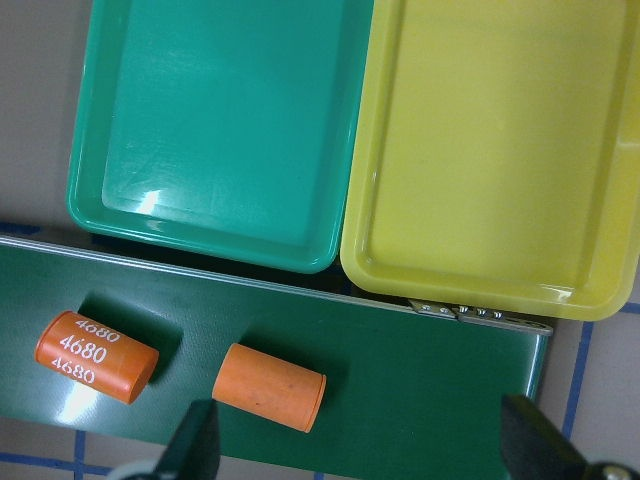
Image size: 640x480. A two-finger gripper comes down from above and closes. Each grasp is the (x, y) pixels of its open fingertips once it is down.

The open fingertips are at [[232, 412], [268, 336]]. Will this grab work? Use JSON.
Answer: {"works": true}

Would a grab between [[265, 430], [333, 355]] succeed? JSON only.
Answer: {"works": true}

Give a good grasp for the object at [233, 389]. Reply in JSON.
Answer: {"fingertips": [[258, 419], [284, 344]]}

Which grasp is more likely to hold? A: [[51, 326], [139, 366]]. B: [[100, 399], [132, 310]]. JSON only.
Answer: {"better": "B", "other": "finger_hits_object"}

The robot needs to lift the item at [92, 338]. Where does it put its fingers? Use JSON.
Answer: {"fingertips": [[81, 389], [109, 302]]}

